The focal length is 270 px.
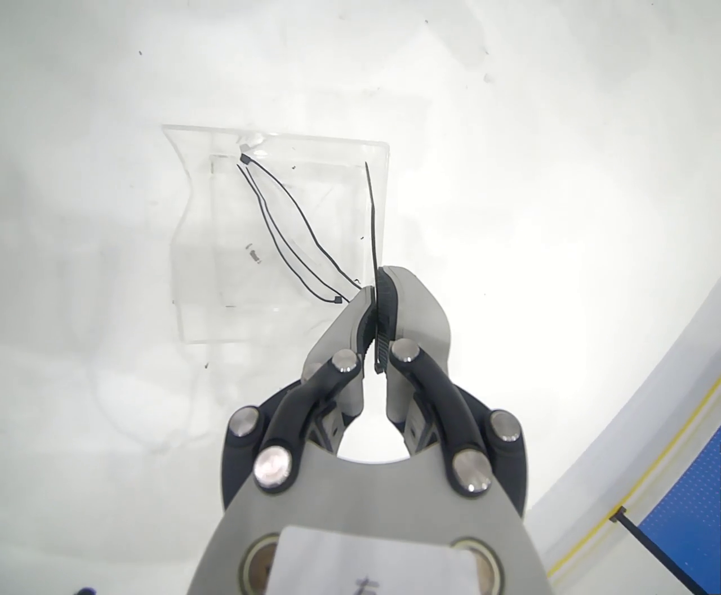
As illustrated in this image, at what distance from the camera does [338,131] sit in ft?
0.481

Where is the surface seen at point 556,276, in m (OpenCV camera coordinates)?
(0.154, -0.009, 0.210)

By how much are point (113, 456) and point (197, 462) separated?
5.4 cm

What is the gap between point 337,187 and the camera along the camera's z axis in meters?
0.154

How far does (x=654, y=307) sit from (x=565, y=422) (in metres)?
0.148

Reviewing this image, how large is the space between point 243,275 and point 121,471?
0.164m

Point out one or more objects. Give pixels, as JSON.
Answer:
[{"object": "black zip tie", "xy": [372, 225]}]

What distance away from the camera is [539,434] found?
25.1 centimetres

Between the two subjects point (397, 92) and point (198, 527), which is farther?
point (198, 527)

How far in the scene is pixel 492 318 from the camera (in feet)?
0.671

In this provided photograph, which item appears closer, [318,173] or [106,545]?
[318,173]

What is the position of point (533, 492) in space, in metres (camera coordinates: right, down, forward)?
(0.180, 0.218, 0.271)

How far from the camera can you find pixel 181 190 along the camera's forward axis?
5.31 inches

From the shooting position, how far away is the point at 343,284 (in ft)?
0.557

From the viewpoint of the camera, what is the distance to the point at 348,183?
15.5 centimetres

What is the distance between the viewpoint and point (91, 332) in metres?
0.140

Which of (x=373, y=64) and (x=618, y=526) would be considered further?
(x=618, y=526)

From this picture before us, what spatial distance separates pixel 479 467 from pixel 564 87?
0.240m
